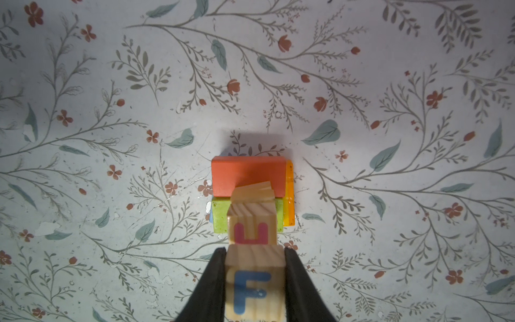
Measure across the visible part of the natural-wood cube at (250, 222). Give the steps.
True span ≈ 2.9 cm
Edges: (227, 223), (277, 221)
Span in pixels = √((277 − 227)² + (223 − 221)²) = 50 px
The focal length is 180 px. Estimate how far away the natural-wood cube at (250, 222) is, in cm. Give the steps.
Depth = focal length × true span / span in pixels = 180 × 2.9 / 50 = 10.4 cm
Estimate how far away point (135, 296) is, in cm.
21.2
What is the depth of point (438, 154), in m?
0.165
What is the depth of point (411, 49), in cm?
14.7
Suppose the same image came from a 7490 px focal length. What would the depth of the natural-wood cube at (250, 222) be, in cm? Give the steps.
Depth = focal length × true span / span in pixels = 7490 × 2.9 / 50 = 434.4 cm
